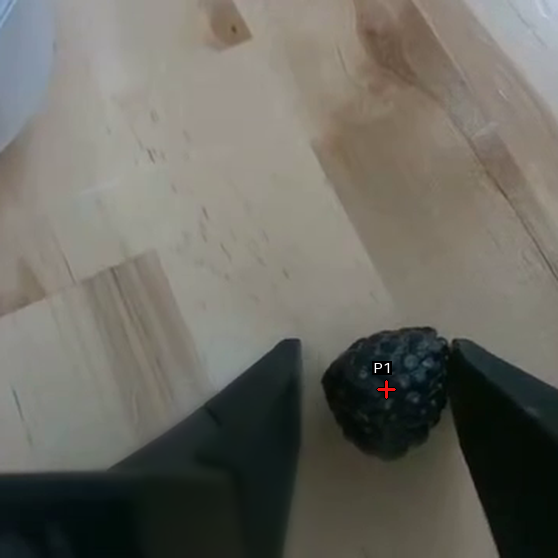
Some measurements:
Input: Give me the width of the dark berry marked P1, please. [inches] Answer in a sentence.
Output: From the image, the width of the dark berry marked P1 is estimated at 1.0 inches.
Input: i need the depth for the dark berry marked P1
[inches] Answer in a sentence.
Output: From the lens, the dark berry marked P1 is about 3.9 inches away.
